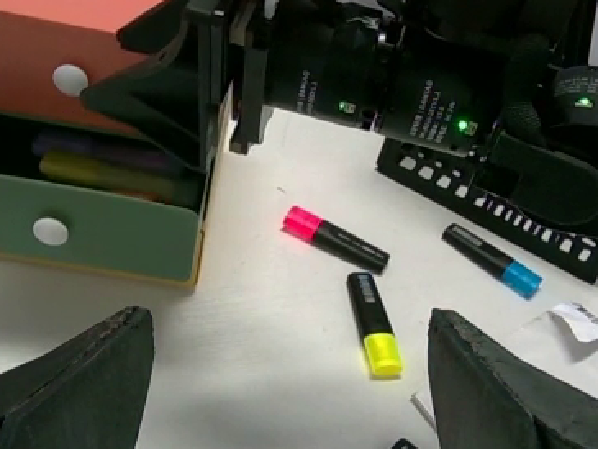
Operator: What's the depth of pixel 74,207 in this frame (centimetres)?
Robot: 40.2
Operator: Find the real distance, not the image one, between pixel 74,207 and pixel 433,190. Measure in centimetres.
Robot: 40.7
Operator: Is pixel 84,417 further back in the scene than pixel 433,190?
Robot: No.
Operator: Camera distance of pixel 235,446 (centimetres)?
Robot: 44.6
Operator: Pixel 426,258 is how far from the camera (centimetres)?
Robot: 63.0
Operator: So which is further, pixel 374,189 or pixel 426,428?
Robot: pixel 374,189
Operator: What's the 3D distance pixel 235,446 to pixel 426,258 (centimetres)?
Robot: 27.9
